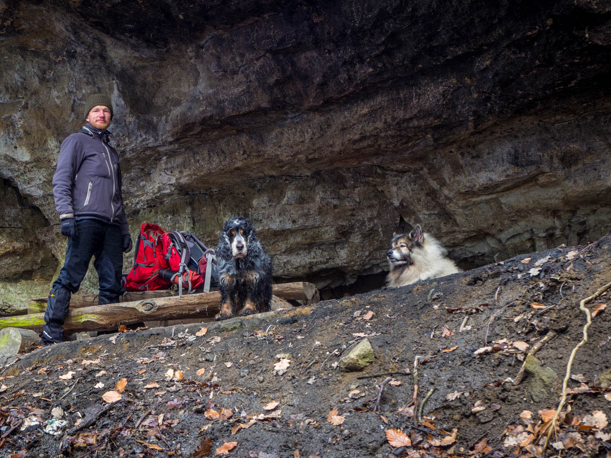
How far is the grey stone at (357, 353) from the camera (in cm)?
370.9
